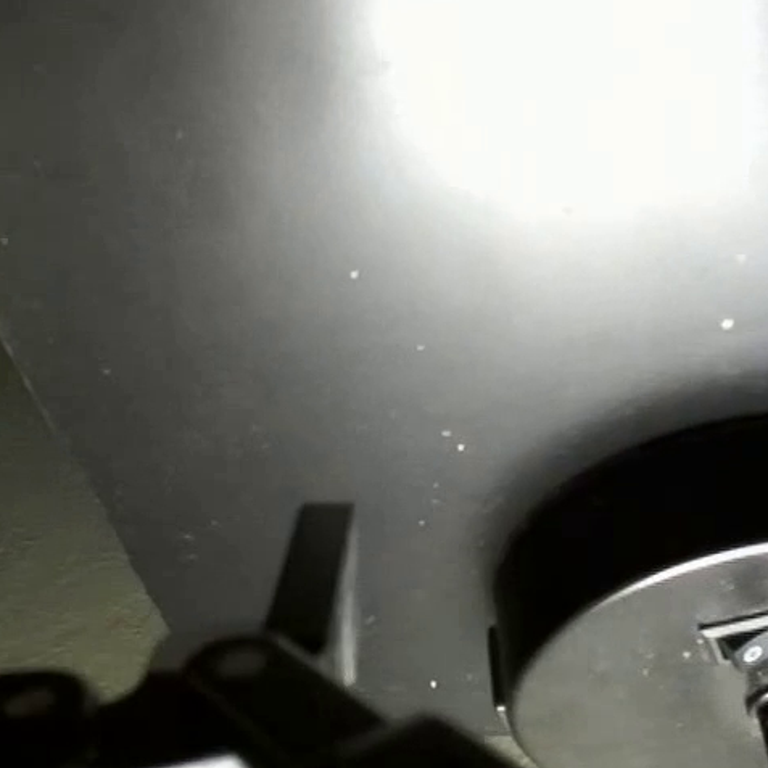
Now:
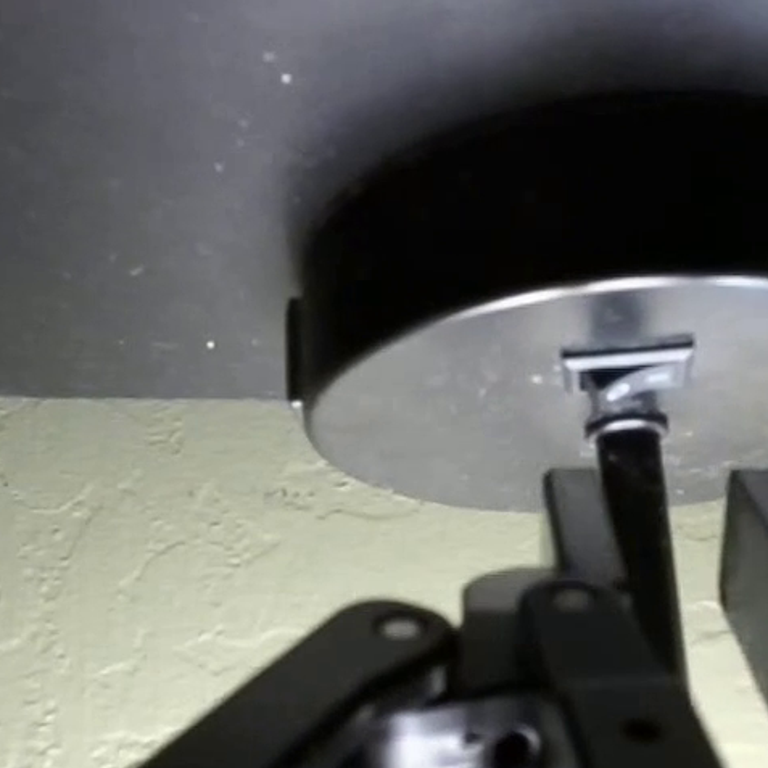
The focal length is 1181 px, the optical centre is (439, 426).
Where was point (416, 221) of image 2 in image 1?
[569, 539]
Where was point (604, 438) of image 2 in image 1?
[762, 710]
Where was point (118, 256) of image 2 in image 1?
[354, 608]
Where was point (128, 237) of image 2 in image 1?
[360, 590]
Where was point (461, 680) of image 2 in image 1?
on the gripper
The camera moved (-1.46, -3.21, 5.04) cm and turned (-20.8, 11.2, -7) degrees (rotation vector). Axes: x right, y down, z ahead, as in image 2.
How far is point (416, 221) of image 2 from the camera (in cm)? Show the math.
Match in image 1: (569, 539)
Lens distortion: small
Corrected for the turn = (569, 539) rotated by (20.8, -11.2, 7) degrees = (348, 103)
Shift in y = 103 - 221 = -118 px
Pixels from centre = 103 - 426 = -323 px
Depth = (focal length × move down - pixels from centre × move ahead) / shift = (1181 × (-3.21) - (-323) × 5.04) / (-118) = (-3791.01 - (-1627.92)) / (-118) = -2163.09 / (-118) = 18.3 cm
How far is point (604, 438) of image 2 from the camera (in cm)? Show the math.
Match in image 1: (762, 710)
Lens distortion: small
Corrected for the turn = (762, 710) rotated by (20.8, -11.2, 7) degrees = (508, 294)
Shift in y = 294 - 438 = -144 px
Pixels from centre = 294 - 426 = -132 px
Depth = (focal length × move down - pixels from centre × move ahead) / shift = (1181 × (-3.21) - (-132) × 5.04) / (-144) = (-3791.01 - (-665.28)) / (-144) = -3125.73 / (-144) = 21.7 cm
